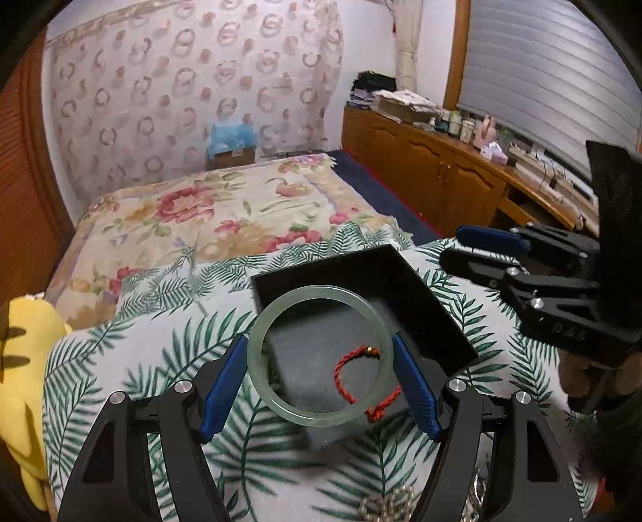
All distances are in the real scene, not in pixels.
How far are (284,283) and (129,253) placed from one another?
2.496ft

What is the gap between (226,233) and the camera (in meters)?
0.732

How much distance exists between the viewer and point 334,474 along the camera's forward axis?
0.425 feet

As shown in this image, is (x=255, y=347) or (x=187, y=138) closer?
(x=255, y=347)

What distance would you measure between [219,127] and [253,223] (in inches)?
50.63

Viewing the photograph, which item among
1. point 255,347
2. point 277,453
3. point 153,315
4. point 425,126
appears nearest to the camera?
point 255,347

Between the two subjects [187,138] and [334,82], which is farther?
[334,82]

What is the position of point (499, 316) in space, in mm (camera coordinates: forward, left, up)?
(236, -215, -52)

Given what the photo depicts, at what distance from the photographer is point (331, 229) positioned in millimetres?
790

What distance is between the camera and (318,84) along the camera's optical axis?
5.052ft

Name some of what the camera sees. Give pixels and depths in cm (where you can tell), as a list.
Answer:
- pearl necklace (385, 508)
- red cord bracelet (345, 392)
- pale green jade bangle (257, 345)
- open black box (433, 317): 17.9 cm
- wooden cabinet (441, 177): 125.0 cm

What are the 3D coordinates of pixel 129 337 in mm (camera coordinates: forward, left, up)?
(181, 186, -63)

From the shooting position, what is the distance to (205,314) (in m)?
0.212

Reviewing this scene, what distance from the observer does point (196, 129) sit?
1.425m

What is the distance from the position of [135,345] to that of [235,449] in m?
0.135

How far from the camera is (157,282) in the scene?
537 millimetres

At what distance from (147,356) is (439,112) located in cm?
191.8

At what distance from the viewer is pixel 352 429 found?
0.155m
